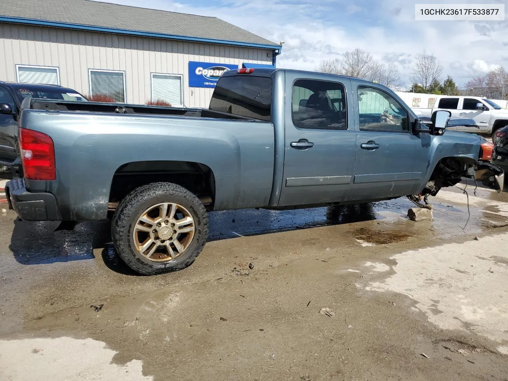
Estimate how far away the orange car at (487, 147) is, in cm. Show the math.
Endpoints: (487, 139), (485, 161)
Actual size: about 32.8 cm
Size in pixels = sqrt((487 - 485)^2 + (161 - 139)^2) = 22 px
Focal length: about 410 px
Distance from the camera = focal length * actual size / size in pixels = 410 * 32.8 / 22 = 611.3 cm
